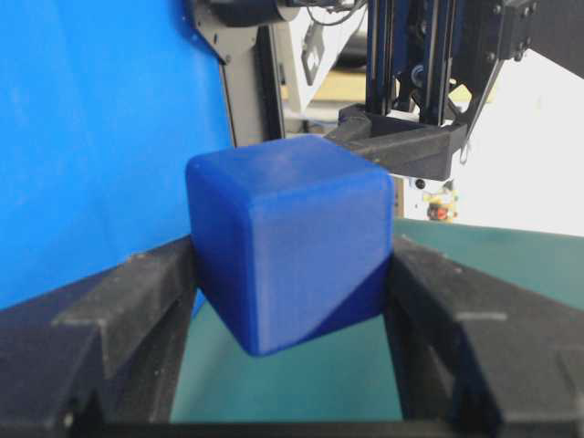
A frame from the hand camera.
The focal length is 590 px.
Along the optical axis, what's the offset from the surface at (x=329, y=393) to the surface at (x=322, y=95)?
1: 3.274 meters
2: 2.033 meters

2

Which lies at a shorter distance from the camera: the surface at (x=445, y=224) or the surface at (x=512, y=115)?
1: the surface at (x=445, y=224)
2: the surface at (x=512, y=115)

1

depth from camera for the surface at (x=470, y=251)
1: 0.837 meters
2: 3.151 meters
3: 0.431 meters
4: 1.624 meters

1

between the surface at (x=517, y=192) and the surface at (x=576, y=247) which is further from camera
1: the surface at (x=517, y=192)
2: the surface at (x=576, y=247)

1

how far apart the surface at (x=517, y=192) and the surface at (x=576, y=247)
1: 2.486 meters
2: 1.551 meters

1

